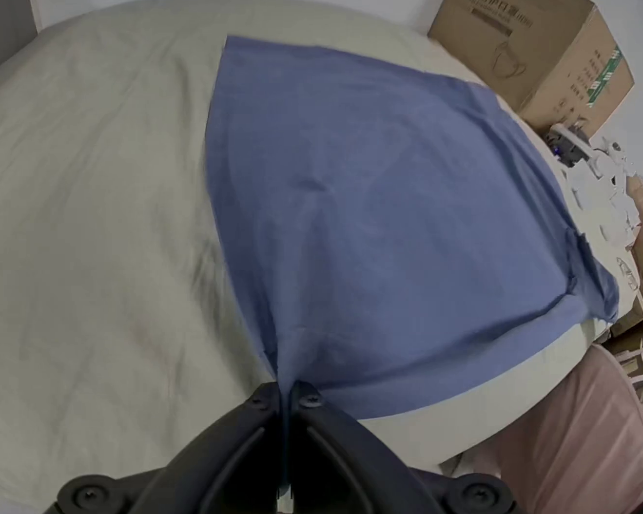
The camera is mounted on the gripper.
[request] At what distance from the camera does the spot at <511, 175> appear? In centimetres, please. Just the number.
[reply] 36.8
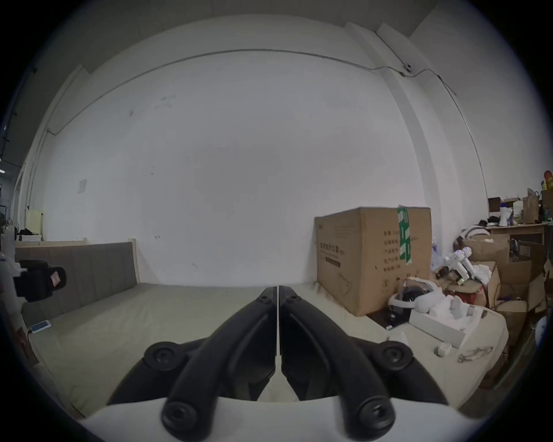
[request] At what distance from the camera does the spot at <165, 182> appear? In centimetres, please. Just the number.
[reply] 112.3
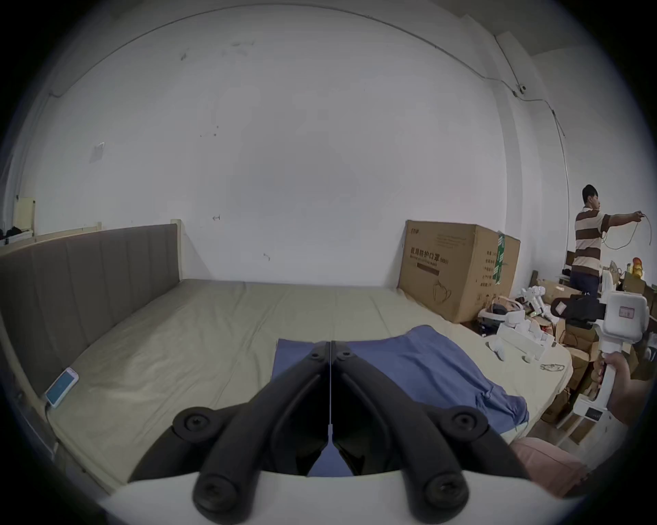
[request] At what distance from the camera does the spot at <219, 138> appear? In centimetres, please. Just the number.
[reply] 92.9
